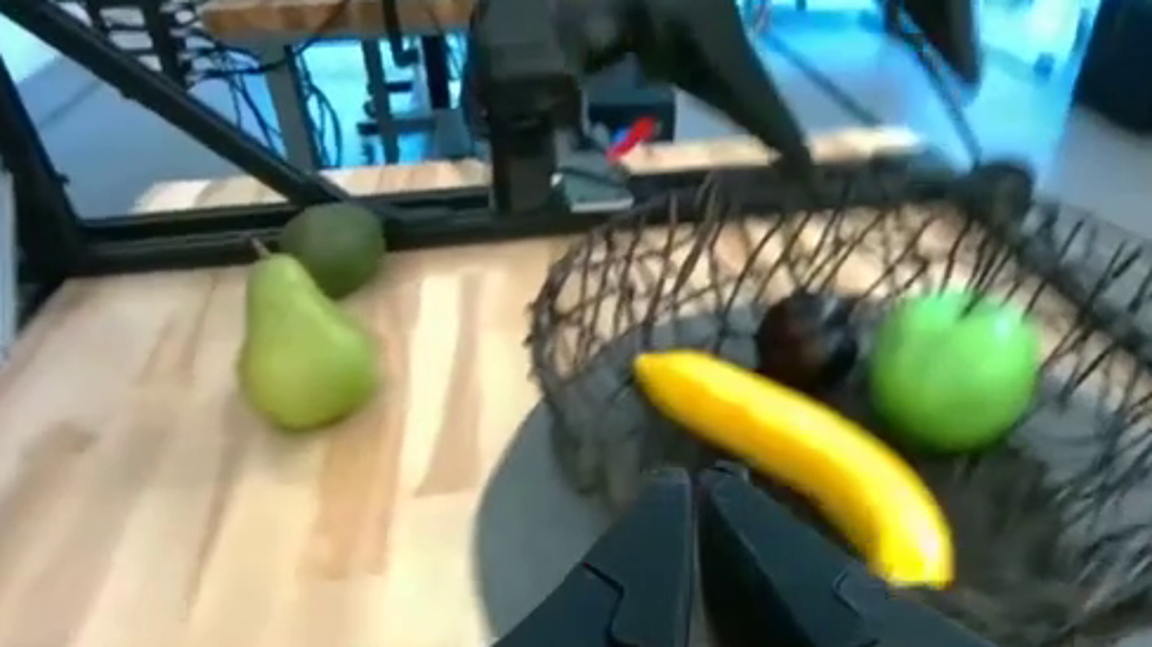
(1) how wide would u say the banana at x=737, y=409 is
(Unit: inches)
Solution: Approximately 1.7 in.
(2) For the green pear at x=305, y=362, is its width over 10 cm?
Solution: No.
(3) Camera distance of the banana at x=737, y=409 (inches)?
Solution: Approximately 14.9 in.
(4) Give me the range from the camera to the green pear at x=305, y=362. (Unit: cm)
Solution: Approximately 41.8 cm.
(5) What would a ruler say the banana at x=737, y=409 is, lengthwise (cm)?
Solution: Approximately 17.3 cm.
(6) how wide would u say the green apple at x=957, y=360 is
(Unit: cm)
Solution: Approximately 7.6 cm.
